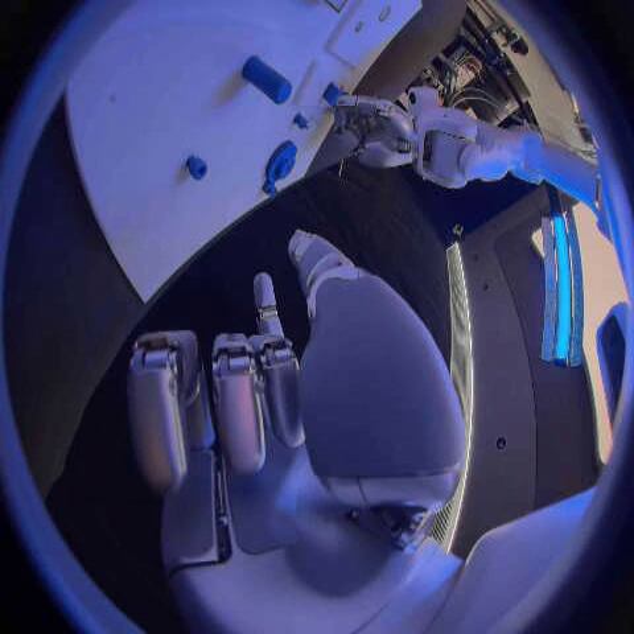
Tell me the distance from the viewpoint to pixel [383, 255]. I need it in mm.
1139
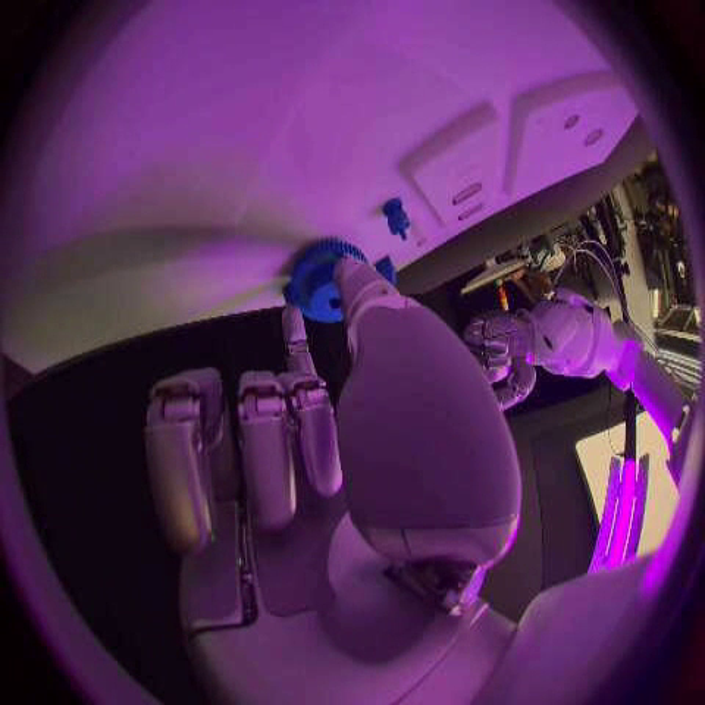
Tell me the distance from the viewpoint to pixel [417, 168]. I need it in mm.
77
